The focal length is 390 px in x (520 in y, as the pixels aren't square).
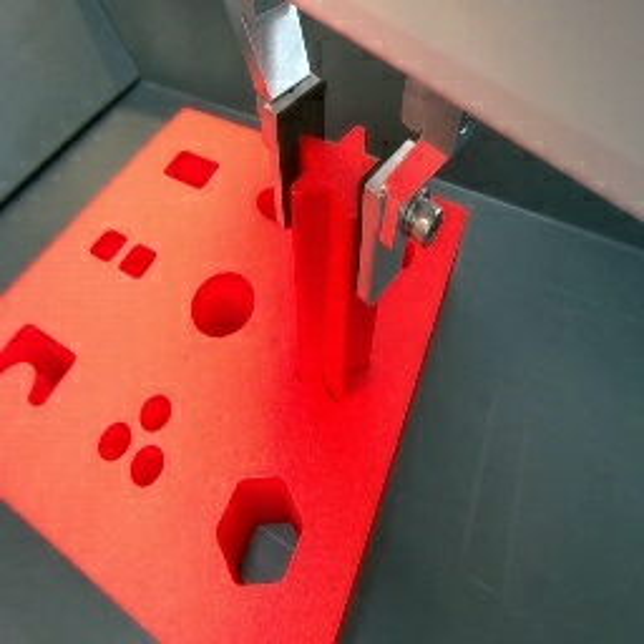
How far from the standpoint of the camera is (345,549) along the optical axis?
0.158 meters

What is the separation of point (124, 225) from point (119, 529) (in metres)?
0.149

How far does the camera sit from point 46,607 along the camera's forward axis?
0.638 ft

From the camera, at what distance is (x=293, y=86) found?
13.3cm

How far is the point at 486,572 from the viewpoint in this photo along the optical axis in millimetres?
196

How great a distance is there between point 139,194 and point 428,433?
0.221m

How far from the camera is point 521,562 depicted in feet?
0.648

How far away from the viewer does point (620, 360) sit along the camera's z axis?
0.816ft

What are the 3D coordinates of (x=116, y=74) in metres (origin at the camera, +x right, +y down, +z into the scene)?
(-0.203, -0.190, 0.398)

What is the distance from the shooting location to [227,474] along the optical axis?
17.4cm

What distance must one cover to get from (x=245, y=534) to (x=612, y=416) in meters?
0.219

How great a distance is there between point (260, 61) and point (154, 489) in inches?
5.39

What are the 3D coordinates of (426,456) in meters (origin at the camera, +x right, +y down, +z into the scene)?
(0.064, 0.058, 0.225)

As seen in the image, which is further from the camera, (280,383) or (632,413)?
(632,413)

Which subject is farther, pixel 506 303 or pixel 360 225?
pixel 506 303

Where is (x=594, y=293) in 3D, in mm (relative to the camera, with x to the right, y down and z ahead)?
(197, -15, 274)

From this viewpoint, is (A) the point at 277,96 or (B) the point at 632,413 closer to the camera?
(A) the point at 277,96

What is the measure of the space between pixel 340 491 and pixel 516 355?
0.498ft

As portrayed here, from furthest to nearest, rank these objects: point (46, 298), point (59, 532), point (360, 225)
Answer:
1. point (46, 298)
2. point (59, 532)
3. point (360, 225)

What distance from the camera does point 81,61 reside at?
0.379m

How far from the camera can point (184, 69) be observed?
38.8 centimetres

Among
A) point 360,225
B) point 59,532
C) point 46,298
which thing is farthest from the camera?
point 46,298

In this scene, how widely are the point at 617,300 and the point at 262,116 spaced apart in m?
0.269
